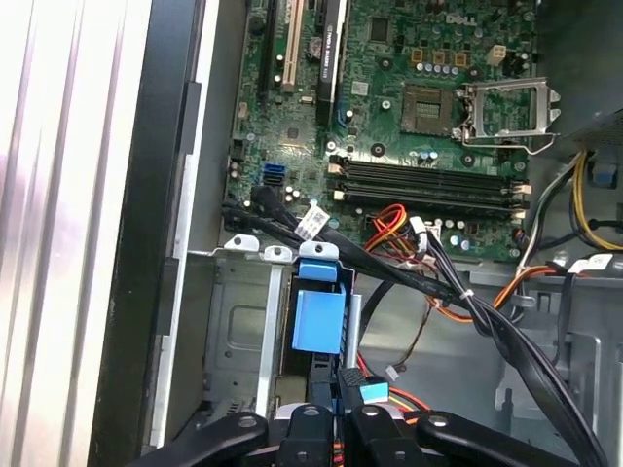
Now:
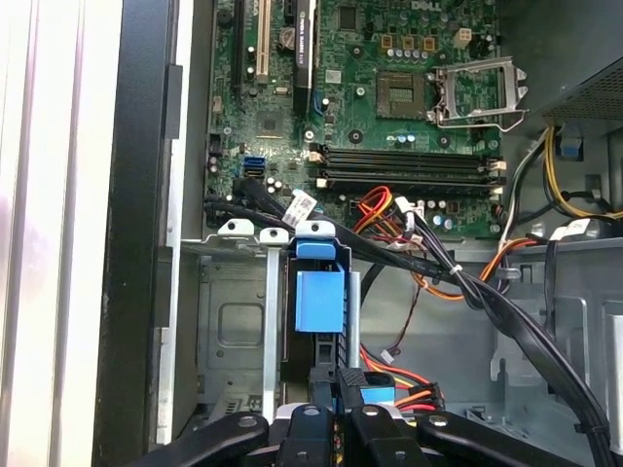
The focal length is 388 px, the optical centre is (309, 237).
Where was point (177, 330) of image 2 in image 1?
[178, 337]
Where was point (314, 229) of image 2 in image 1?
[318, 250]
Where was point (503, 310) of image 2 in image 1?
[511, 341]
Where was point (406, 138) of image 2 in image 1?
[429, 155]
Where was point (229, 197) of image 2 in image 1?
[247, 203]
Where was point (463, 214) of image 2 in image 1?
[482, 236]
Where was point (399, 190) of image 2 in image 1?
[417, 207]
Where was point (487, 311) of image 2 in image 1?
[495, 340]
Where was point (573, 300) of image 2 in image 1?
[588, 337]
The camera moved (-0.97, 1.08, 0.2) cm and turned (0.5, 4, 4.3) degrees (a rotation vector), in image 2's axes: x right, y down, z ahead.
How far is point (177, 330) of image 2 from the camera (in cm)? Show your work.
Match in image 1: (178, 337)
Lens distortion: small
With the camera's turn undone = (178, 337) rotated by (-0.5, -4, -4.3) degrees = (155, 354)
Shift in y = 354 - 330 = 24 px
Pixels from centre = 354 - 237 = 117 px
Depth = (focal length * move down - pixels from centre * move ahead) / shift = (388 * 1.08 - 117 * 0.2) / 24 = (419.04 - 23.4) / 24 = 395.64 / 24 = 16.5 cm
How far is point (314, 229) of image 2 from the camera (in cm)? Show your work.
Match in image 1: (318, 250)
Lens distortion: small
With the camera's turn undone = (318, 250) rotated by (-0.5, -4, -4.3) degrees = (292, 254)
Shift in y = 254 - 229 = 25 px
Pixels from centre = 254 - 237 = 17 px
Depth = (focal length * move down - pixels from centre * move ahead) / shift = (388 * 1.08 - 17 * 0.2) / 25 = (419.04 - 3.4) / 25 = 415.64 / 25 = 16.6 cm
